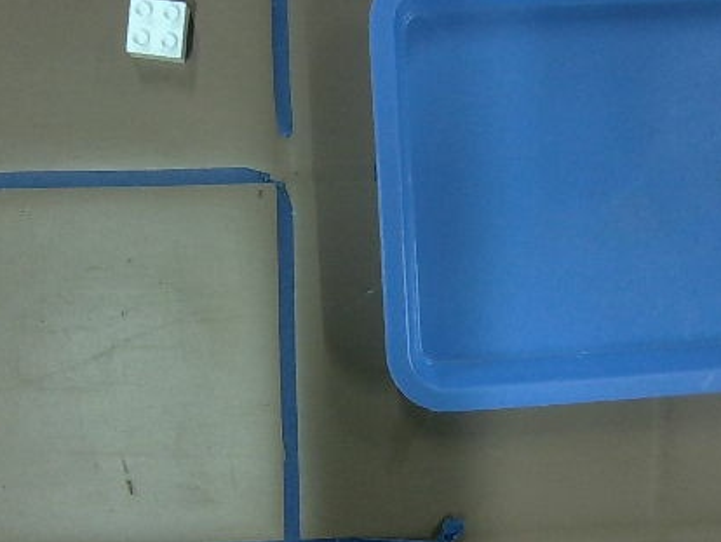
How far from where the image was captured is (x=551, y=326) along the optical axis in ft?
1.71

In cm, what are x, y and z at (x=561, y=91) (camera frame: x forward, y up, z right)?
(50.5, 11.1, 12.4)

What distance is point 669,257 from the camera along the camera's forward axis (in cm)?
52.2

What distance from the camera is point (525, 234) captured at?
513mm

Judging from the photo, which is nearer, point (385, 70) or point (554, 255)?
point (385, 70)

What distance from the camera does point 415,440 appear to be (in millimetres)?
522

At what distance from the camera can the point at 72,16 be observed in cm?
47.7

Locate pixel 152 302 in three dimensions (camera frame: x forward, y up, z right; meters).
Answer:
(0.498, -0.020, -0.129)

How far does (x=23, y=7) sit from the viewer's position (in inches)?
18.65

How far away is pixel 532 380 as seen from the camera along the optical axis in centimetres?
49.7

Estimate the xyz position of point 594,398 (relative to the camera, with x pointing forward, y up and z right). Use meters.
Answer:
(0.496, -0.077, 0.142)

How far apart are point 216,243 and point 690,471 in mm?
343

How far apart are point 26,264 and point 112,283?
5.3 cm

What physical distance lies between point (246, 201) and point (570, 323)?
0.22m

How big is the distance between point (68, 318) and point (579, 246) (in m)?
0.32

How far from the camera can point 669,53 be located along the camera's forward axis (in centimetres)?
50.8

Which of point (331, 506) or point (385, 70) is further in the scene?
point (331, 506)

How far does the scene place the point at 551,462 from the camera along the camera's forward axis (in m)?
0.53

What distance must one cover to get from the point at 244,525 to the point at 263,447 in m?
0.05

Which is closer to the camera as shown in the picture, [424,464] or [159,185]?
[159,185]

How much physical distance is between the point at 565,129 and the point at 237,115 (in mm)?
203
